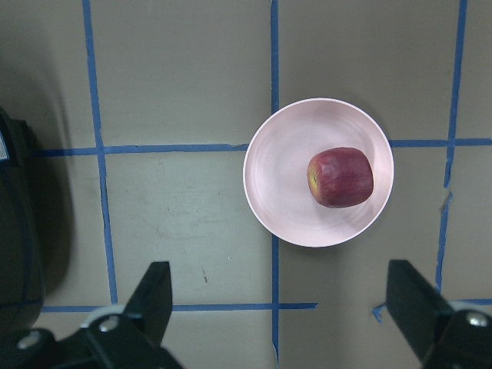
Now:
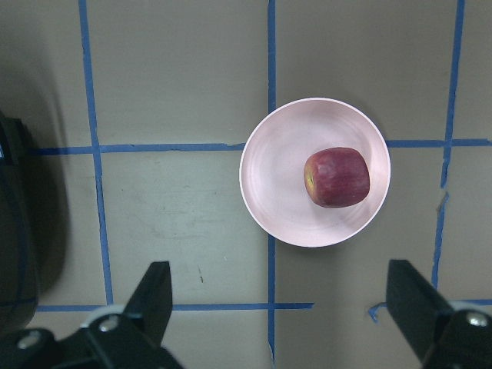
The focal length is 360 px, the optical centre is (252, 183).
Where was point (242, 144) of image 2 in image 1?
[246, 144]
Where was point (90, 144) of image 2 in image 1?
[94, 146]
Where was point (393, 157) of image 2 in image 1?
[396, 157]
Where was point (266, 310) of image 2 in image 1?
[270, 311]
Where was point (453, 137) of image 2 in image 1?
[456, 136]
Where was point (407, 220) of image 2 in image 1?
[410, 219]
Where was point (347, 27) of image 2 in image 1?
[349, 27]
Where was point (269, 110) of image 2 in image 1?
[272, 110]
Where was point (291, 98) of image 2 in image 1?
[294, 99]
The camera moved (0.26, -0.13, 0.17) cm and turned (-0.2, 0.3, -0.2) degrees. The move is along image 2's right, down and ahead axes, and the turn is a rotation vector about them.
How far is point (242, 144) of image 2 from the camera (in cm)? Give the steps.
Match in image 1: (246, 144)
Lens distortion: small
With the camera's turn undone = (246, 144) rotated by (0.2, -0.3, 0.2) degrees = (244, 143)
Parallax in x = 244 − 242 = 2 px, too small to triangulate
Depth by eye ≈ 48.6 cm
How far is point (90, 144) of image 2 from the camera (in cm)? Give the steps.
Match in image 1: (94, 146)
Lens distortion: small
With the camera's turn undone = (94, 146) rotated by (0.2, -0.3, 0.2) degrees = (92, 144)
Parallax in x = 92 − 90 = 2 px, too small to triangulate
Depth by eye ≈ 48.5 cm
